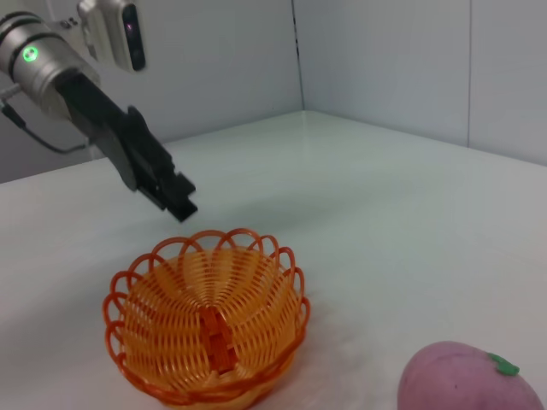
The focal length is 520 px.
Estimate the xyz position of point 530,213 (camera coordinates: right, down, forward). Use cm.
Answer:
(22.0, 0.6, 45.8)

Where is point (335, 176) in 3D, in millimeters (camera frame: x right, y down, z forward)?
(67, -36, 617)

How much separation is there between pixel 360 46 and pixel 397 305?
1.766 feet

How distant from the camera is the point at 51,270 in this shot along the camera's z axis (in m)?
0.479

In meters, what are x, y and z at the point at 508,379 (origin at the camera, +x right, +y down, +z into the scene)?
(0.095, 0.072, 0.217)

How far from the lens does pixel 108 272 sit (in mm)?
460

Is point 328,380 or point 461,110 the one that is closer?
point 328,380

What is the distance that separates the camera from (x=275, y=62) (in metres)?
0.946

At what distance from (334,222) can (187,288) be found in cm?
16.9

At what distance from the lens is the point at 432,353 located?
0.240 meters

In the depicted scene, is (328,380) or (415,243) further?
(415,243)

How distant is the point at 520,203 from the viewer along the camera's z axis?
48.0cm

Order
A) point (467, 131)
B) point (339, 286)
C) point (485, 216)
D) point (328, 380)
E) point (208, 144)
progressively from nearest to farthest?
point (328, 380) → point (339, 286) → point (485, 216) → point (467, 131) → point (208, 144)

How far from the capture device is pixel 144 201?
0.622m

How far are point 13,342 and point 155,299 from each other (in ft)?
0.360

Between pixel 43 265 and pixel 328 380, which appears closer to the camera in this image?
pixel 328 380

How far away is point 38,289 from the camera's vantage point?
44.6 cm

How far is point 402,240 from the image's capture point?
44.3cm

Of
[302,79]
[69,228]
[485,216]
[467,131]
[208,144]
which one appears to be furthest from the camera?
[302,79]

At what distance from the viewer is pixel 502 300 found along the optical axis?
34.6cm

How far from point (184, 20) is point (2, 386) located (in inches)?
26.30

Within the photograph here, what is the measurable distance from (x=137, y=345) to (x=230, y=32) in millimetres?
690

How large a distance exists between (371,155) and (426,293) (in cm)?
33.4
